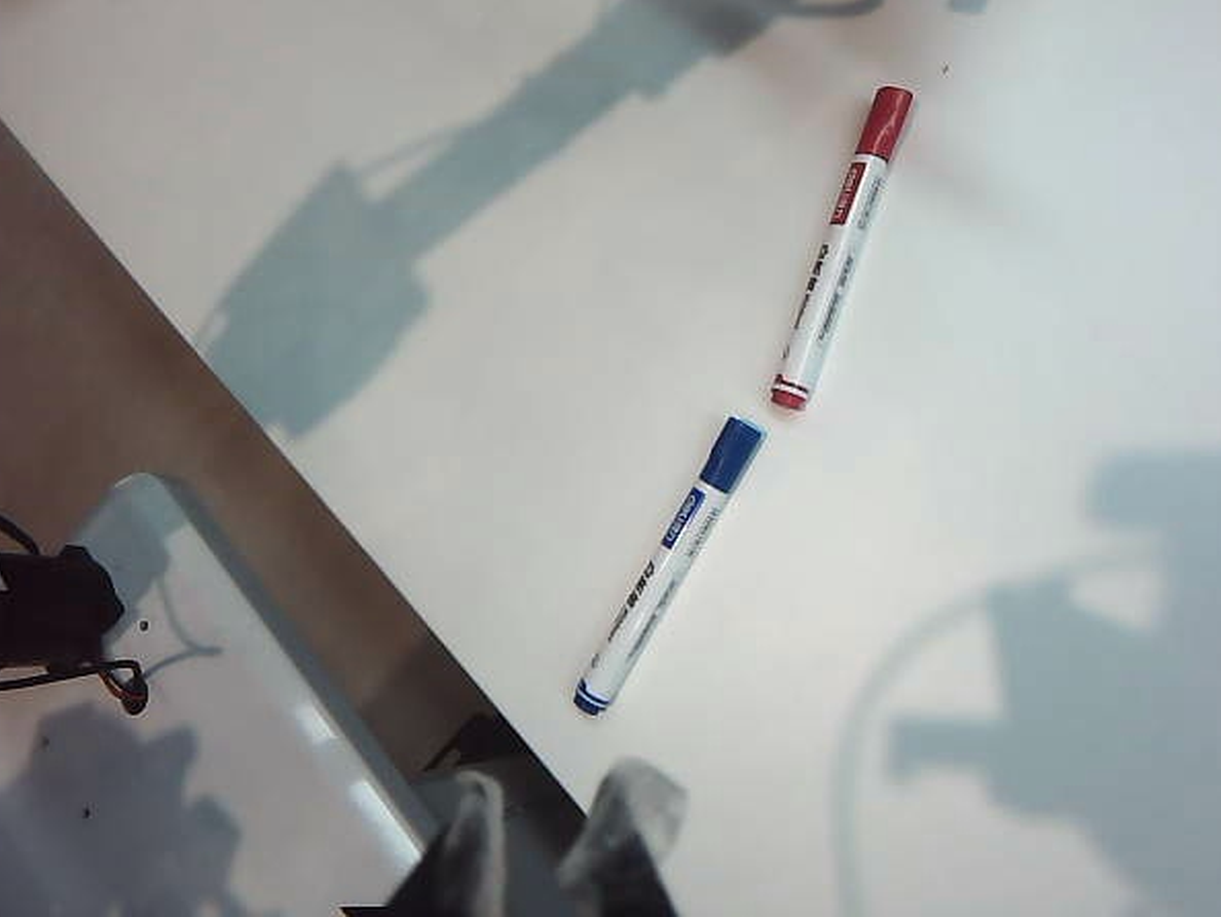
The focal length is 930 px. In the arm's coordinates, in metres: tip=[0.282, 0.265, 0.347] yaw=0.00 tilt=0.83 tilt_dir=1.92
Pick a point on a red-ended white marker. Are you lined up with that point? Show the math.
Red-ended white marker: pixel (837, 258)
Spot straight below the gripper: (883, 670)
Error right in the image ≈ -0.011 m
Error up in the image ≈ 0.172 m
Image right, in the arm's axes = (cos(yaw), sin(yaw)) = (cos(0.00), sin(0.00)) = (1.000, 0.000)
Image up, in the arm's axes = (-sin(yaw), cos(yaw)) = (0.000, 1.000)
Move = error right × image right + error up × image up = -0.011 × (1.000, 0.000) + 0.172 × (0.000, 1.000) = (-0.011, 0.172) m
Goal = tip + move = (0.282, 0.265) + (-0.011, 0.172) = (0.271, 0.437) m
Length of the move = √((-0.011)² + 0.172²) = 0.172 m
Lined up (within 0.02 m)? 0.172 ≥ 0.02, so no
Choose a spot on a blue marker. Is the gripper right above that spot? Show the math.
Blue marker: pixel (699, 510)
Spot straight below the gripper: (883, 670)
Error right in the image ≈ -0.073 m
Error up in the image ≈ 0.065 m
Image right, in the arm's axes = (cos(yaw), sin(yaw)) = (cos(0.00), sin(0.00)) = (1.000, 0.000)
Image up, in the arm's axes = (-sin(yaw), cos(yaw)) = (0.000, 1.000)
Move = error right × image right + error up × image up = -0.073 × (1.000, 0.000) + 0.065 × (0.000, 1.000) = (-0.073, 0.065) m
Goal = tip + move = (0.282, 0.265) + (-0.073, 0.065) = (0.209, 0.330) m
Length of the move = √((-0.073)² + 0.065²) = 0.098 m
Lined up (within 0.02 m)? 0.098 ≥ 0.02, so no
